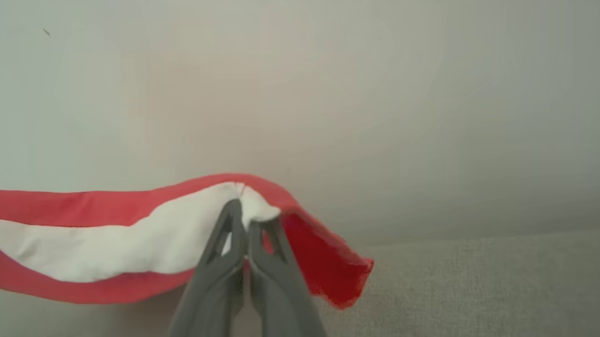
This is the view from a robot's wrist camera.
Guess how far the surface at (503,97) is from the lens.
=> 31.1 centimeters
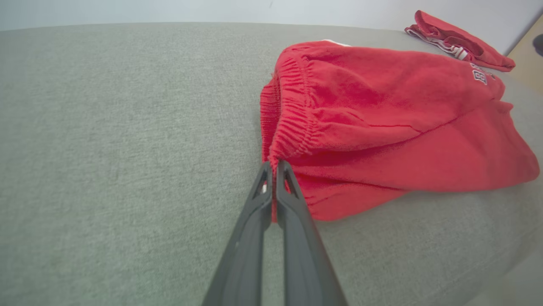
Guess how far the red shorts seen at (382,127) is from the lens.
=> 15.2 centimeters
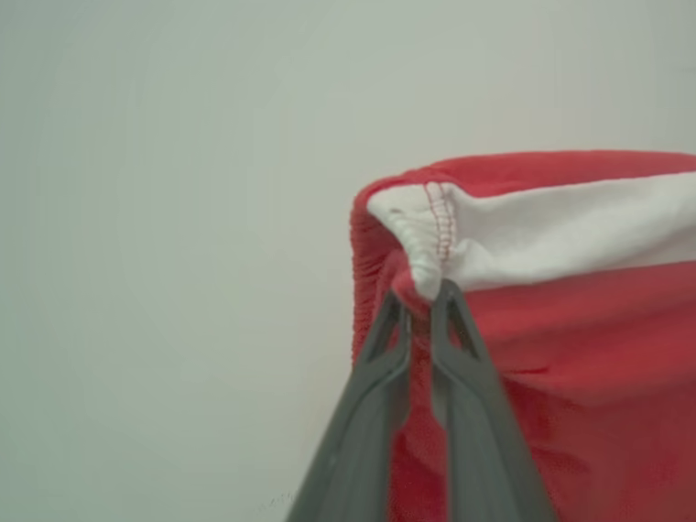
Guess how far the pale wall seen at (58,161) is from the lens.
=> 27.5 centimeters
